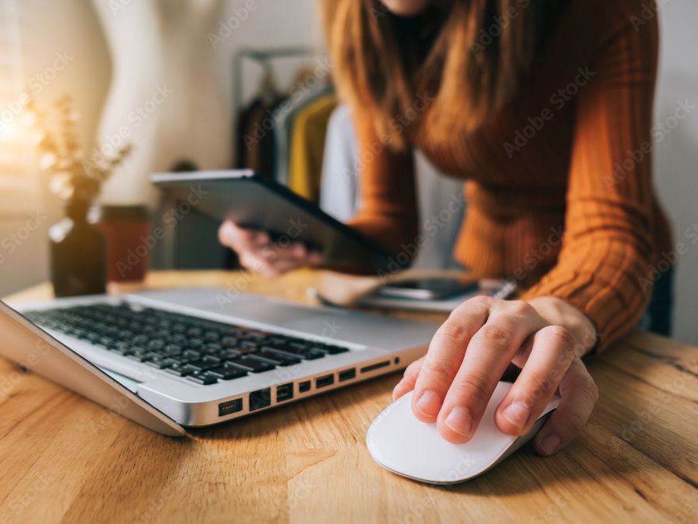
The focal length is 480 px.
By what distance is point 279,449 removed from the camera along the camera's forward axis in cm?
32

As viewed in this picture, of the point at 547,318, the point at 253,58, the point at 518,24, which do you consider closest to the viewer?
the point at 547,318

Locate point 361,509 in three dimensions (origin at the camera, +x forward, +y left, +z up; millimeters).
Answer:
(250, -6, -129)

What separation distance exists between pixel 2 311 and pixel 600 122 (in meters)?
0.73

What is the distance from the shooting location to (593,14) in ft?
2.39

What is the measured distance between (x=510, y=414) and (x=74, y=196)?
2.81ft

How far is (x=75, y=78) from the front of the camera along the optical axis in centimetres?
184

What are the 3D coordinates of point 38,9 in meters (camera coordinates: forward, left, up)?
(1.74, 1.16, 0.94)

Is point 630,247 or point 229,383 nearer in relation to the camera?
point 229,383

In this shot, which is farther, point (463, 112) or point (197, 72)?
point (197, 72)

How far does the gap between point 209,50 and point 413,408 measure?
5.88ft

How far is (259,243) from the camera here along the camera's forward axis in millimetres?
860

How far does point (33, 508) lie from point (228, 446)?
11cm

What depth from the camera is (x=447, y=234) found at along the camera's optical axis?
167cm

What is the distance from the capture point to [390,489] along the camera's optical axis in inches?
10.6

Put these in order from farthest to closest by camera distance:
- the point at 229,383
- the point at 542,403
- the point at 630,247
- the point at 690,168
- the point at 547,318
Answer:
the point at 690,168 > the point at 630,247 > the point at 547,318 > the point at 229,383 > the point at 542,403

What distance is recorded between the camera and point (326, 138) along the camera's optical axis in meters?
1.90

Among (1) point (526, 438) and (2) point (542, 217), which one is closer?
(1) point (526, 438)

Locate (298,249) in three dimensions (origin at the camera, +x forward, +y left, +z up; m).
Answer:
(0.87, 0.09, 0.02)

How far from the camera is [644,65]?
677 mm

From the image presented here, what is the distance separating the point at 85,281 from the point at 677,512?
89 cm

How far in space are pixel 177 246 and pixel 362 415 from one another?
62.2 inches

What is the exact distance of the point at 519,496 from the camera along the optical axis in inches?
10.4
